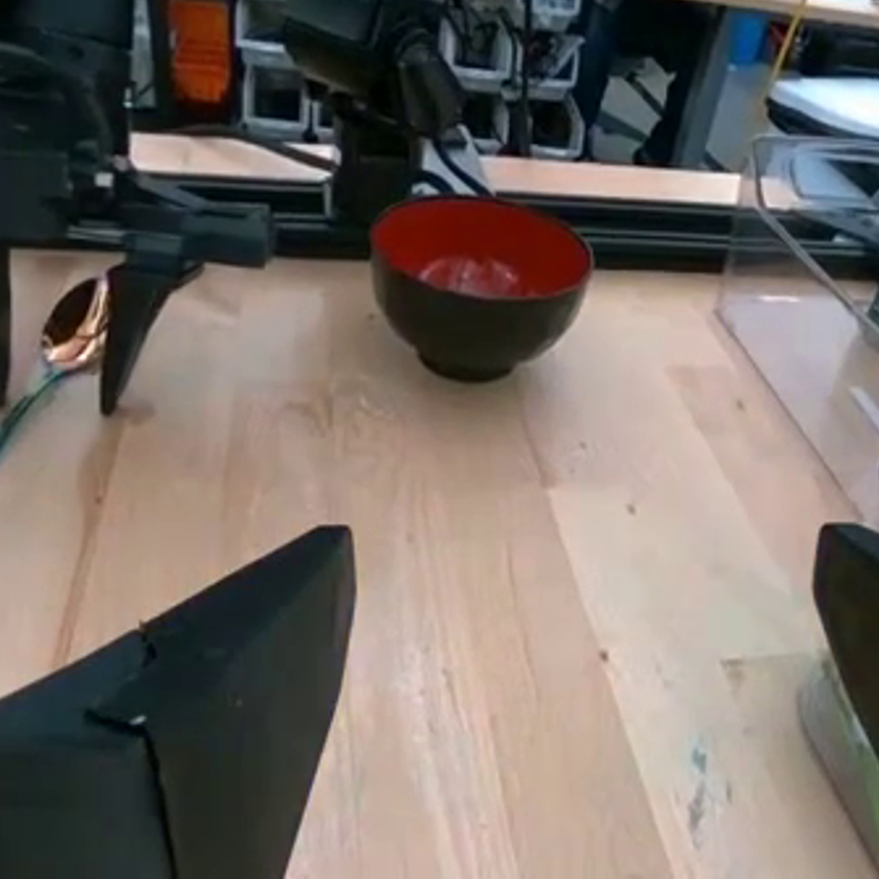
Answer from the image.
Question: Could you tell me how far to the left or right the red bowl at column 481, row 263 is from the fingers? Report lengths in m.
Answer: 0.022 metres left

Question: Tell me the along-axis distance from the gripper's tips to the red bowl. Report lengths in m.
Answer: 0.382 metres

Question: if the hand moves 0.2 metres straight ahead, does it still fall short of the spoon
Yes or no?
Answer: yes

